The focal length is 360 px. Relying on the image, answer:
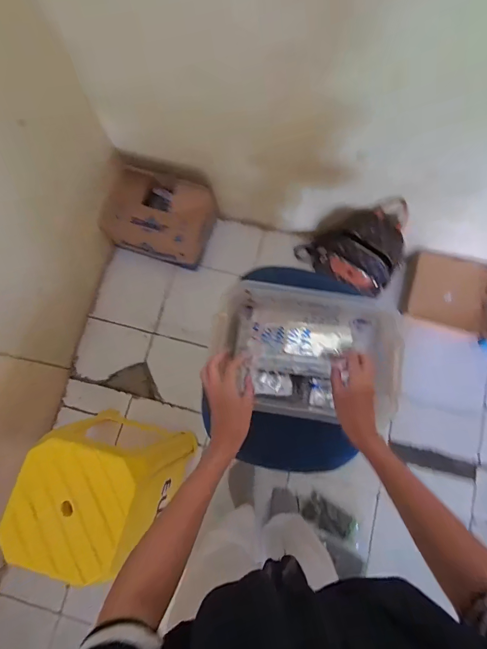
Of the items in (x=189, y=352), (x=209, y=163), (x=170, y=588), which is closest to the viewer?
(x=170, y=588)

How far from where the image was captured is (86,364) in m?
1.258

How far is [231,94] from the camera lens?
890 mm

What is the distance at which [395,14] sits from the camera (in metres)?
0.727

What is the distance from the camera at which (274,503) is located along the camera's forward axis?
1.151m

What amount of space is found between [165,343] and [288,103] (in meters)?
0.850

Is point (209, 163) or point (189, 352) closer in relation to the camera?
point (209, 163)

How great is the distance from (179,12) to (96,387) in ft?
3.592

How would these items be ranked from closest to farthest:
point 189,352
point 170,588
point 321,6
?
point 170,588 < point 321,6 < point 189,352

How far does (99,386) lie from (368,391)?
101.2cm

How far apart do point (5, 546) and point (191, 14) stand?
1.219 meters

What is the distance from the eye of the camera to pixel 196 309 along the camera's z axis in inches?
54.23

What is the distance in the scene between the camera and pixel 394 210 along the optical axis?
3.526 ft

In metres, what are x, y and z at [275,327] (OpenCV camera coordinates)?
(0.062, 0.006, 0.695)

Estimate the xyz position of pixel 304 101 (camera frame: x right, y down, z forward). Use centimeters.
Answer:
(15.0, -54.8, 87.9)

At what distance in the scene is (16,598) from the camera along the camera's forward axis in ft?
3.520

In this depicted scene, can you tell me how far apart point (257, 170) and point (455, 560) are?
1.038 metres

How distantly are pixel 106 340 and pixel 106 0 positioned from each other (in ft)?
3.051

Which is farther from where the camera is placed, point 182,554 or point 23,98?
point 23,98

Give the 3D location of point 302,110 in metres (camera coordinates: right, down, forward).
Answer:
(0.148, -0.538, 0.900)

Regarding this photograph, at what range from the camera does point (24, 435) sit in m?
1.076

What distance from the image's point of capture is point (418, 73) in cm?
78.9

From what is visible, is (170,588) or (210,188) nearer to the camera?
(170,588)
